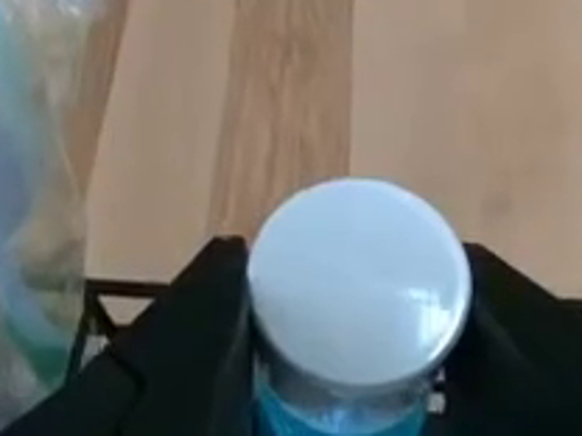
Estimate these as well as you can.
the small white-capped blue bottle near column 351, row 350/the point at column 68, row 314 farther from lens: The point at column 68, row 314
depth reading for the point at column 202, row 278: 9.4 centimeters
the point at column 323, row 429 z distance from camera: 9.8 centimeters
